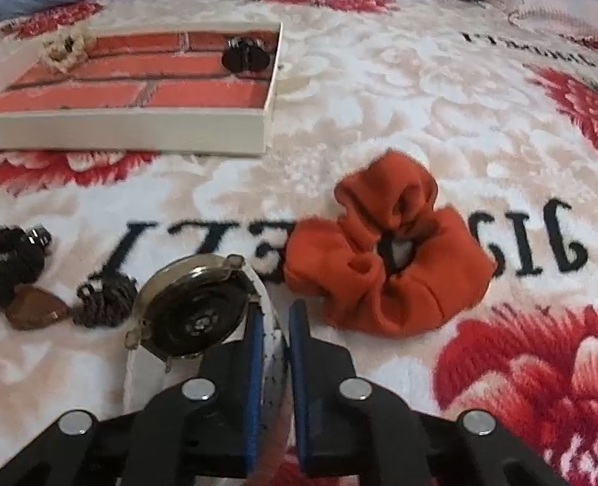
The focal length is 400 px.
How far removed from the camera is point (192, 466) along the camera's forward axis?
0.064 metres

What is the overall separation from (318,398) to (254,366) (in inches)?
0.68

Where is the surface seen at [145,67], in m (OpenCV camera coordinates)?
(-0.166, -0.189, 0.384)

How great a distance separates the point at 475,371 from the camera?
0.482 ft

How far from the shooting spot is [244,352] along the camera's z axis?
0.093 meters

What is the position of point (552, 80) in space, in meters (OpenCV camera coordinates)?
(0.334, -0.200, 0.415)

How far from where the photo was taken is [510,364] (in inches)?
5.84

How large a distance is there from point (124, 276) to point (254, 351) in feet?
0.356

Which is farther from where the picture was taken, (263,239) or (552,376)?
(263,239)

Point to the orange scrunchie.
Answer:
[386,261]

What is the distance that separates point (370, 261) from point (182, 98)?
0.842 feet

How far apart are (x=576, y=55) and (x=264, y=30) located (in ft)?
1.864

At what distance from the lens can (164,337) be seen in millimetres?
123

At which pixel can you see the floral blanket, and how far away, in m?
(501, 118), 0.319 m

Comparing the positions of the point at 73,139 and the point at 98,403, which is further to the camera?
the point at 73,139

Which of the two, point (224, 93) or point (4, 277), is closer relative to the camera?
point (4, 277)

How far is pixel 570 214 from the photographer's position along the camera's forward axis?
22.7cm

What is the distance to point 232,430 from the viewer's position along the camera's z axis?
0.070 metres

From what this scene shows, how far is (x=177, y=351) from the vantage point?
12.3 centimetres
